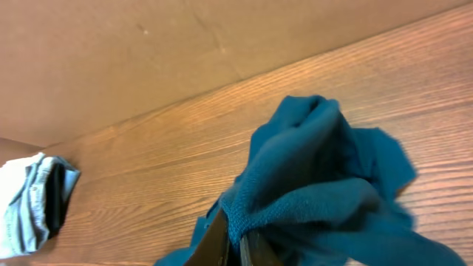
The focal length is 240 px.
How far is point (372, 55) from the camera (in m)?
0.434
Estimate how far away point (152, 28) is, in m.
0.425
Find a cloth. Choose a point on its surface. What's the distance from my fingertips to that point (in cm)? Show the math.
Where the fingertips would meet: pixel (233, 220), depth ≈ 9.5 cm
Cloth: pixel (25, 172), depth ≈ 64.8 cm
Ahead = object depth − fingertip depth = 64.8 − 9.5 = 55.3 cm
Right of the fingertips ≈ -57.0 cm
Down from the fingertips ≈ 7.6 cm
Total distance = √(ahead² + right² + down²) = √(55.3² + (-57.0)² + 7.6²) = 79.8 cm
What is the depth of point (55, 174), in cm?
67.0
